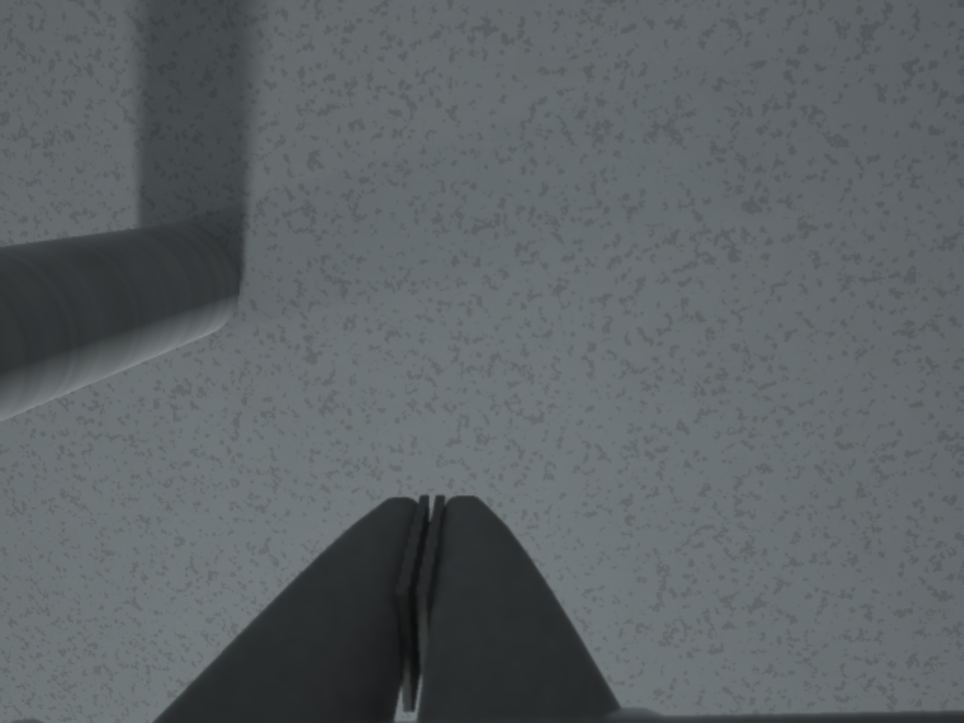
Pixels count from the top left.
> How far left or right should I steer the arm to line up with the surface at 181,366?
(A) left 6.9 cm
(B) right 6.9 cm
A
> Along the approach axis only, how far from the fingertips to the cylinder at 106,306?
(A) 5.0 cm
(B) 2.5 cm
B
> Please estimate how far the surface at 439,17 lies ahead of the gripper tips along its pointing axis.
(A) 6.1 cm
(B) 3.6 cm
A
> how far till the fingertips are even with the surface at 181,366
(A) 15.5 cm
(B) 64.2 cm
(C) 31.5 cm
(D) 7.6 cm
D
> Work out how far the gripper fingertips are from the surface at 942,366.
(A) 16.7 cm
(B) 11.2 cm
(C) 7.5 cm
B
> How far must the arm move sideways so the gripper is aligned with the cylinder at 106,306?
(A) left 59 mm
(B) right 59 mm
A
